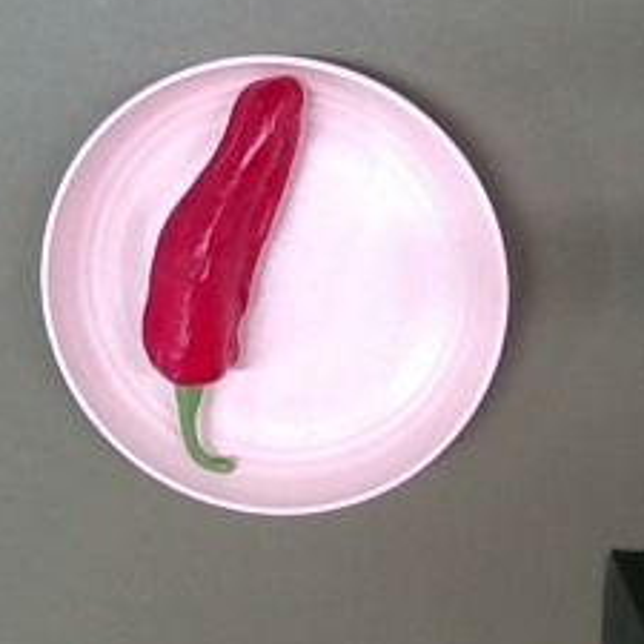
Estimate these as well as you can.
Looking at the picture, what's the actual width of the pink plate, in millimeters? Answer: 198
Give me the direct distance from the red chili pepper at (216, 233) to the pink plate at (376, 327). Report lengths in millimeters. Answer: 85
